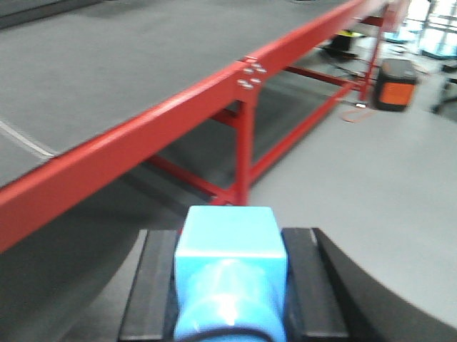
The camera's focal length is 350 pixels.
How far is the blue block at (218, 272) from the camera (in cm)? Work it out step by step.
Physical size ≈ 3.1 cm
Edge pixels: (175, 272), (286, 274)
Apparent size = √((286 - 175)² + (274 - 272)²) = 111 px
Distance = focal length × physical size / apparent size = 350 × 3.1 / 111 = 9.8 cm
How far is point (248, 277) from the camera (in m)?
0.096
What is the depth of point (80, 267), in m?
1.397
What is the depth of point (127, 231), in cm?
153.1
